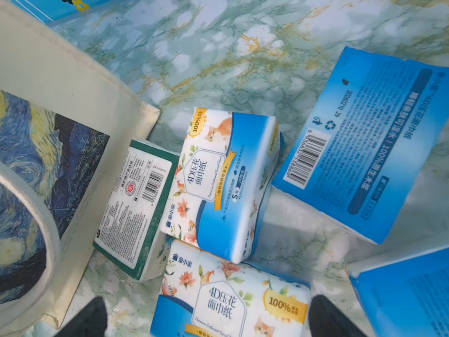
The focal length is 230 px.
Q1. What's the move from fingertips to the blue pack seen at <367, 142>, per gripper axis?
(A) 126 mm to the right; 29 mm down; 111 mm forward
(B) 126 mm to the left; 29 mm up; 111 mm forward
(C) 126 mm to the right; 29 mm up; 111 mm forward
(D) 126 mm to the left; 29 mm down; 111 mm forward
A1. C

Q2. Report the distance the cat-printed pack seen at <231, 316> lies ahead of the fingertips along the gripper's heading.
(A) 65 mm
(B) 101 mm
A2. A

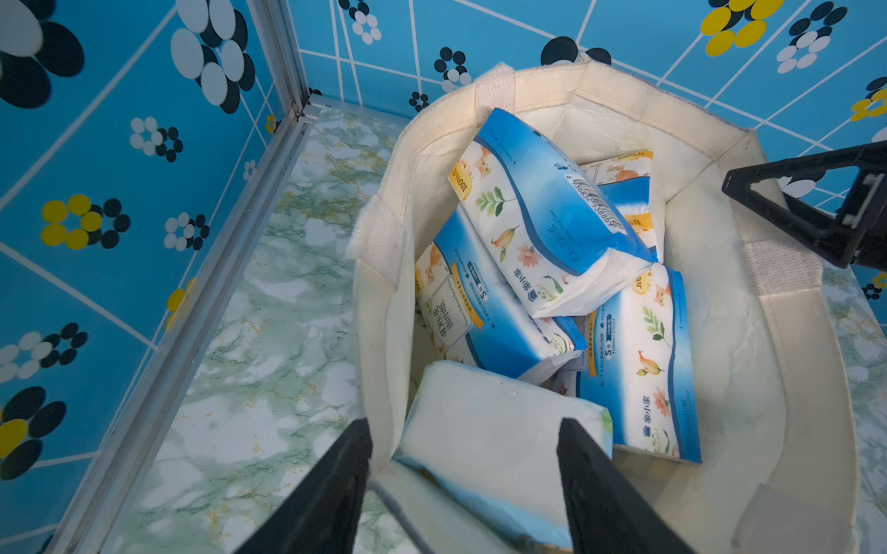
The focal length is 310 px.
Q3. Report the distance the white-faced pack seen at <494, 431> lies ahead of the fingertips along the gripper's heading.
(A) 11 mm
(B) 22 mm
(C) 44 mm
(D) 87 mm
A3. C

